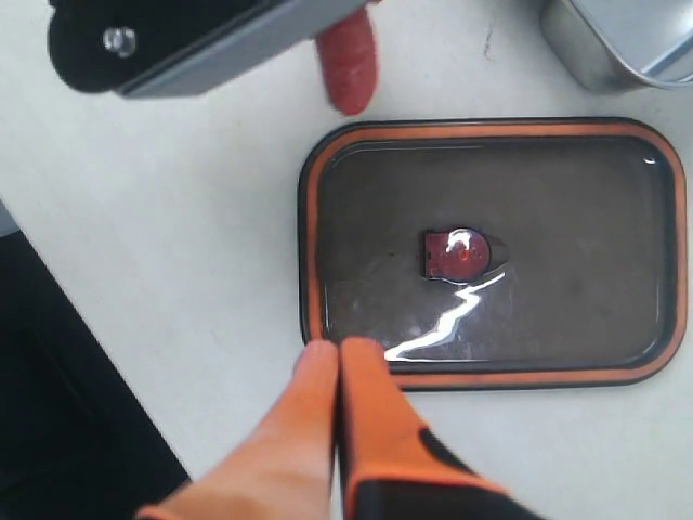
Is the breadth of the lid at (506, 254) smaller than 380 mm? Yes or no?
Yes
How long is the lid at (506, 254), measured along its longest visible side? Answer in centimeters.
Around 22.6 cm
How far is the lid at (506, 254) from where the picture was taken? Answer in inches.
Around 12.4 in
